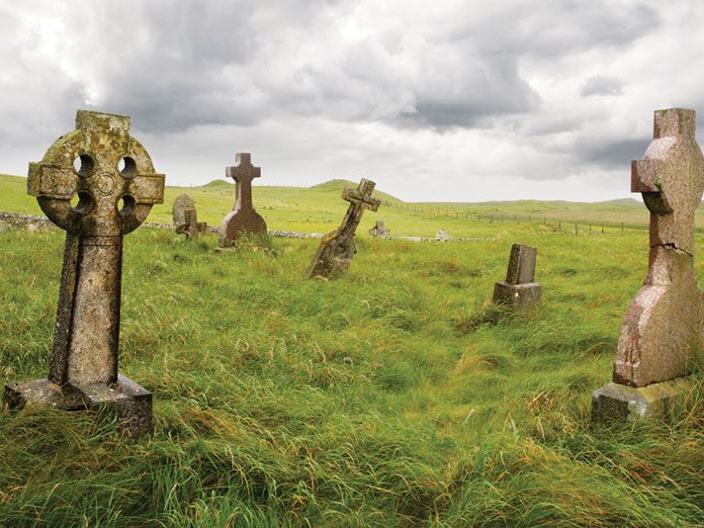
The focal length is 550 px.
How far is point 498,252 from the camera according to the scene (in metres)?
15.3

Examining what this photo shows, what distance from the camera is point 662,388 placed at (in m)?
4.91

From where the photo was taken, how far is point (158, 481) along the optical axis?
3318 millimetres

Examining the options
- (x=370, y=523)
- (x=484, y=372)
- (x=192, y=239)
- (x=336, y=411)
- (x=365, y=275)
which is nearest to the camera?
(x=370, y=523)

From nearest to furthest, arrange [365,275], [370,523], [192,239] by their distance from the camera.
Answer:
[370,523] → [365,275] → [192,239]

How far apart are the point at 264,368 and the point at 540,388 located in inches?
109

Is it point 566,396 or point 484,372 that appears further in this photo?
point 484,372

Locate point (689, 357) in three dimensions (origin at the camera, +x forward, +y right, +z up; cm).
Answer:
(538, 335, -93)

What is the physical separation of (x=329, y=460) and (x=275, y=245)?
34.8 ft

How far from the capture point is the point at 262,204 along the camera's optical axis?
63.3 metres

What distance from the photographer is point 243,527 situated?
3082 millimetres

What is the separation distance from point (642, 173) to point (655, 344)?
156cm

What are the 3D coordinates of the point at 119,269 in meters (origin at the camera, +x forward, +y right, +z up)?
(4.37, -1.85, -0.04)

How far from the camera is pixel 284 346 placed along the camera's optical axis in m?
6.12

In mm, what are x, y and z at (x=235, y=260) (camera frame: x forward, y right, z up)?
(12190, -2581, 76)

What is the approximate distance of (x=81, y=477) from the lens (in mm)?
3308

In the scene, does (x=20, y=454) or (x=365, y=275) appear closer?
(x=20, y=454)

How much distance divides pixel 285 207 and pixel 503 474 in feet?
191

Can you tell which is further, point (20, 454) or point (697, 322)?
point (697, 322)

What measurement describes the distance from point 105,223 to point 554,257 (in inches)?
500

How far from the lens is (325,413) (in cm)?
460

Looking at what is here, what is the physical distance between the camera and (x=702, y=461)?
3.79 meters

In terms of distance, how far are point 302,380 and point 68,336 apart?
224 centimetres
